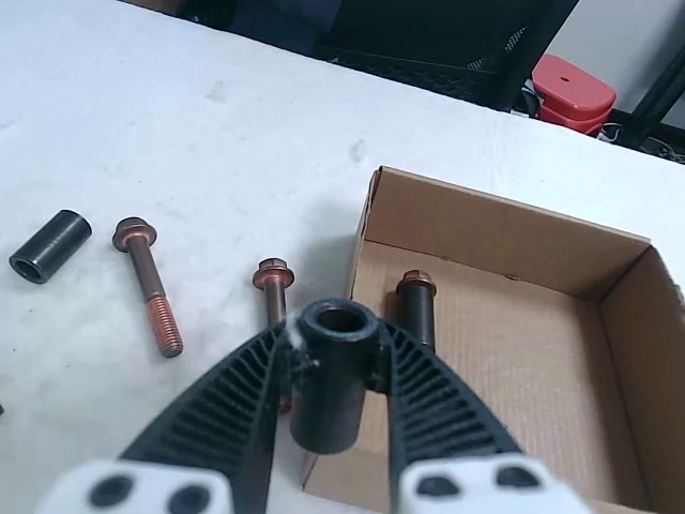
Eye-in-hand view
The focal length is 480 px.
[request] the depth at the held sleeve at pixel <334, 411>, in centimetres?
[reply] About 12.9 cm.
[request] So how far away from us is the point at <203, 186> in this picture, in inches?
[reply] About 13.3 in.
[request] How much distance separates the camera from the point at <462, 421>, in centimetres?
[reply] About 9.4 cm.
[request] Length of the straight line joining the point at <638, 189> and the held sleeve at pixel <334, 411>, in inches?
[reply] About 18.8 in.
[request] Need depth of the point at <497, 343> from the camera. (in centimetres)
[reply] About 30.9 cm.
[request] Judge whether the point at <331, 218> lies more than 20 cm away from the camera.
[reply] Yep.
